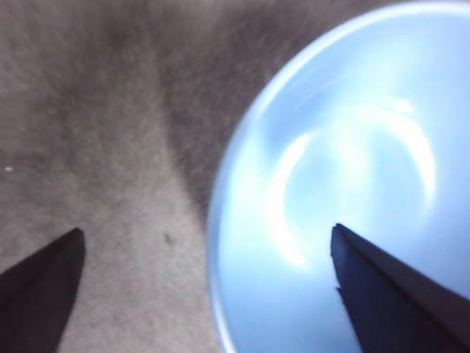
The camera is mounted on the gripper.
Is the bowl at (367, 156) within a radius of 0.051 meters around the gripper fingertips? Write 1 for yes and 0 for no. 0
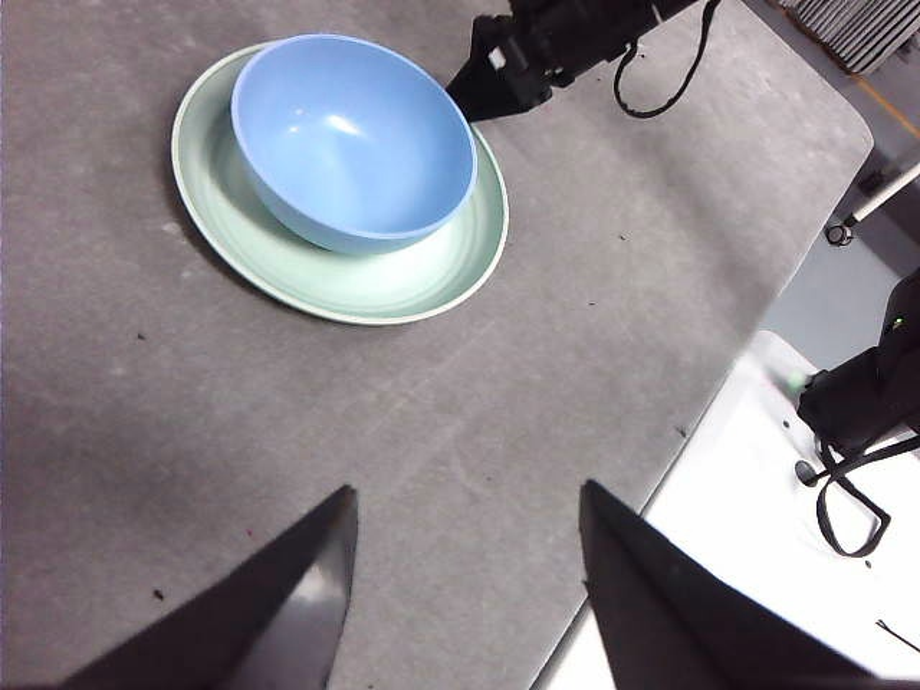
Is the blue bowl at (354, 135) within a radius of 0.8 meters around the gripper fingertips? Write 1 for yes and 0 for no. 1
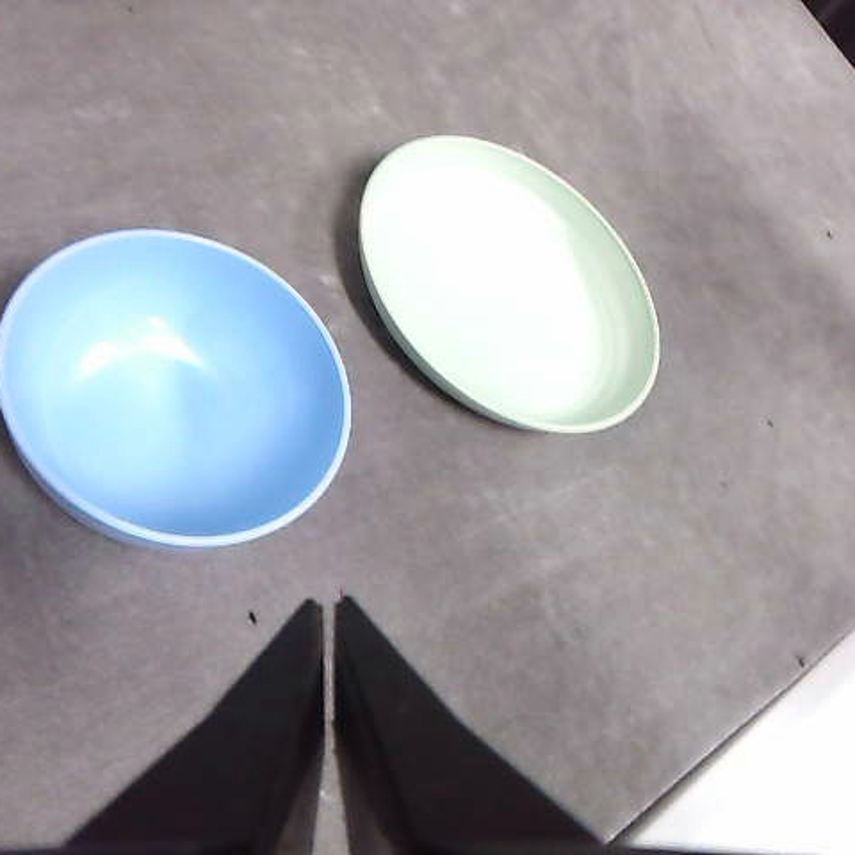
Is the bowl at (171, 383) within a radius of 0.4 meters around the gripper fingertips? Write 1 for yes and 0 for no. 1
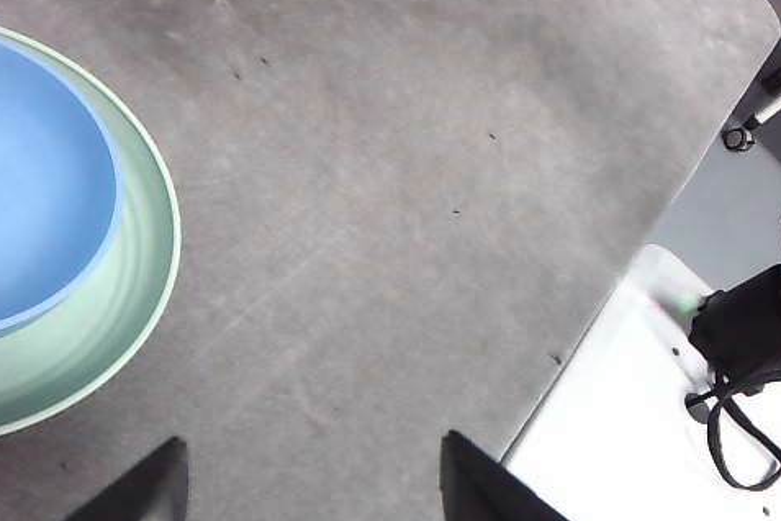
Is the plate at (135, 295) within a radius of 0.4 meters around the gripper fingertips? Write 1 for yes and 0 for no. 1
